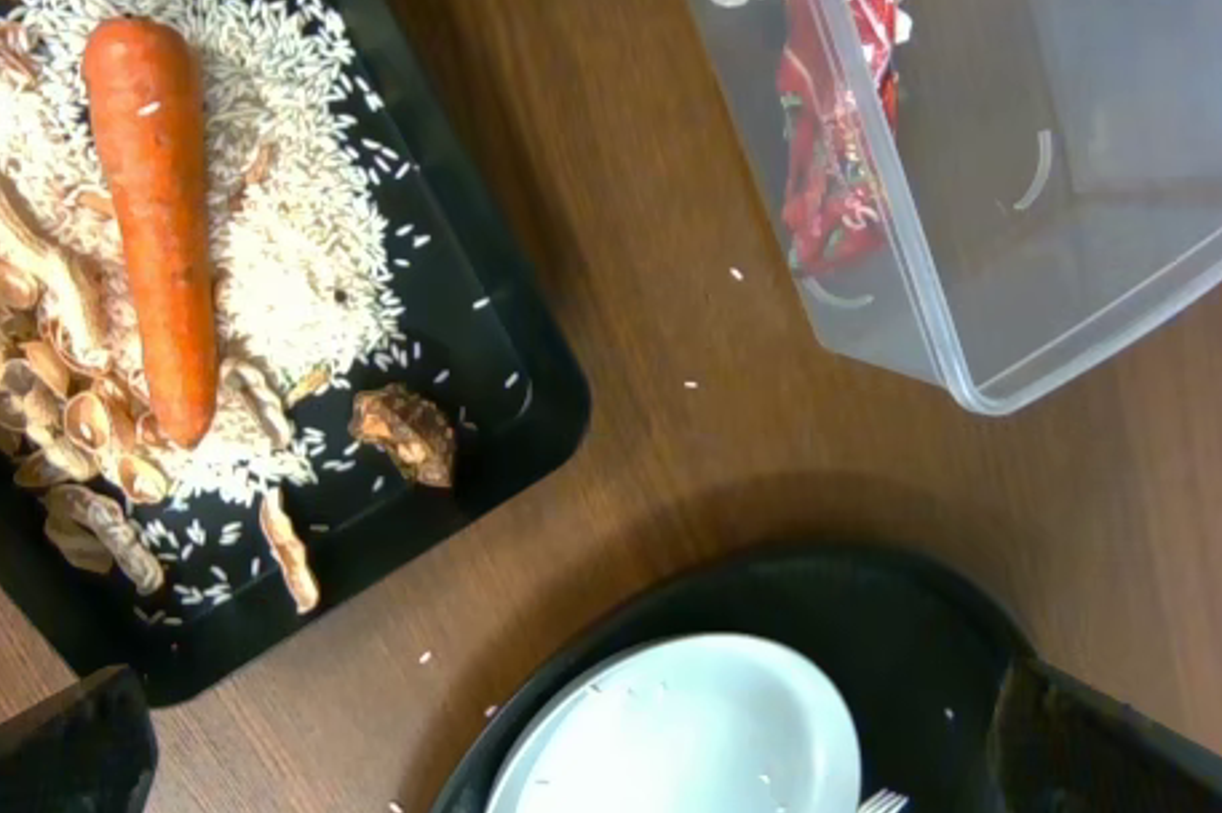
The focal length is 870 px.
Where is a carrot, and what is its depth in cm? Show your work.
Pixel: (140, 62)
Endpoints: (133, 19), (200, 439)
Apparent span = √((200 − 133)² + (439 − 19)²) = 425 px
True span ≈ 12.8 cm
Distance from the camera = focal length × true span / apparent span = 870 × 12.8 / 425 = 26.2 cm
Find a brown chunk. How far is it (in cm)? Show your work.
Pixel: (402, 423)
Endpoints: (359, 394), (452, 465)
Apparent span = √((452 − 359)² + (465 − 394)²) = 117 px
True span ≈ 4.2 cm
Distance from the camera = focal length × true span / apparent span = 870 × 4.2 / 117 = 31.2 cm
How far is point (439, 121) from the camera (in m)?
0.290
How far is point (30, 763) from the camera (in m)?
0.075
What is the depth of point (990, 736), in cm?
45.8
